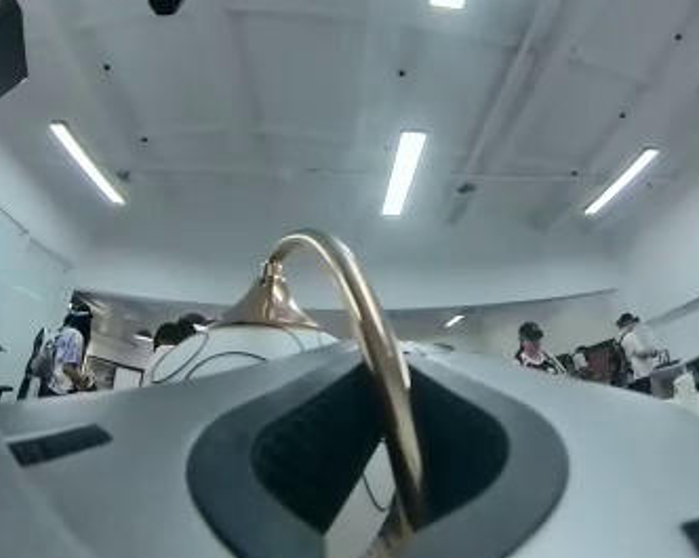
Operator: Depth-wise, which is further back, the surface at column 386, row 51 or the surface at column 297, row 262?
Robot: surface at column 297, row 262
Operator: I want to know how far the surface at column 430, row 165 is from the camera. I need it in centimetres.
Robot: 345
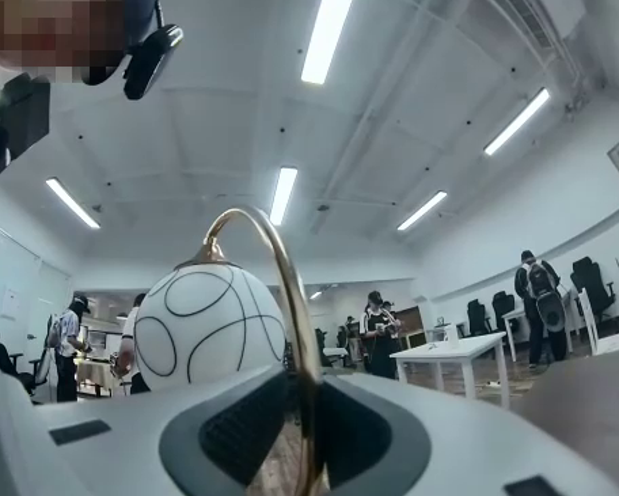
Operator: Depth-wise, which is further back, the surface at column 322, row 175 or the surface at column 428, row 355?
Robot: surface at column 322, row 175
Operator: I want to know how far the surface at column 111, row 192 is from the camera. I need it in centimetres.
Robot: 274
